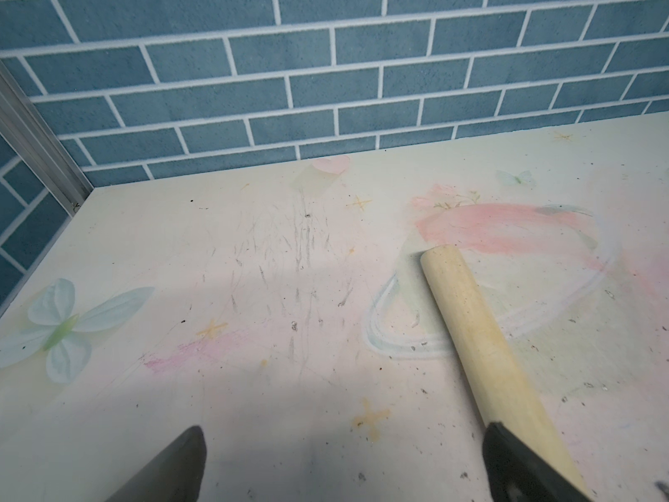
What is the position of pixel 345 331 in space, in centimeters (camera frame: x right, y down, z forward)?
(0.8, 5.8, 21.0)

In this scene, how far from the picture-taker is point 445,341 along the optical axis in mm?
198

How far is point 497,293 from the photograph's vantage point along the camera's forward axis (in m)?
0.224

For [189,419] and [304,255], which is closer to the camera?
[189,419]

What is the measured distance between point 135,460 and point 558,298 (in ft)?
1.020

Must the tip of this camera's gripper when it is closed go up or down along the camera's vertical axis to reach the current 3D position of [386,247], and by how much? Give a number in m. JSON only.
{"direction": "up", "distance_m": 0.059}

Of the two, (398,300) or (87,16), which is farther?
(87,16)

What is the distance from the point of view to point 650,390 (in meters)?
0.167

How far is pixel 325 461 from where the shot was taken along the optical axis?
15.3 centimetres

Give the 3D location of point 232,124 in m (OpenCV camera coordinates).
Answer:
(-0.127, -0.147, 0.365)

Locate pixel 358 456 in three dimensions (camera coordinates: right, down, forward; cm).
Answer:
(1.4, 10.9, 15.3)

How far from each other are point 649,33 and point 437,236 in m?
0.470

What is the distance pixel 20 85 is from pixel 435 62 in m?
0.452

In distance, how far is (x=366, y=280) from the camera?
242mm

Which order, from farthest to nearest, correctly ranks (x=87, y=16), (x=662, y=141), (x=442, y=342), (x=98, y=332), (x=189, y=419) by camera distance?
(x=662, y=141), (x=87, y=16), (x=98, y=332), (x=442, y=342), (x=189, y=419)

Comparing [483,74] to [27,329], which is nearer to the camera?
[27,329]

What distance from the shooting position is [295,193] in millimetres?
343

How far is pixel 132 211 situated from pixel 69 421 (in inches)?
8.73

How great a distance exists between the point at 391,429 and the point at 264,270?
0.524 feet

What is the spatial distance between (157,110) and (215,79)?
0.247ft

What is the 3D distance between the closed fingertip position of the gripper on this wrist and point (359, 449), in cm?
8.2

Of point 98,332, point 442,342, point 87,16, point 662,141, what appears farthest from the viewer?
point 662,141

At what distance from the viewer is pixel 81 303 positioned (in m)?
0.246

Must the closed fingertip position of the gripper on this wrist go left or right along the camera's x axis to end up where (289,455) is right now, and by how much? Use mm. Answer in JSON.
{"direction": "left", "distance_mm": 29}

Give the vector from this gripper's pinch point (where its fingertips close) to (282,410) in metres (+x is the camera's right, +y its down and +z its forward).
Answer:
(-0.036, 0.038, 0.081)

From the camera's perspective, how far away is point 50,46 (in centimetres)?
29.0

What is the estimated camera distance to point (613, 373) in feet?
0.575
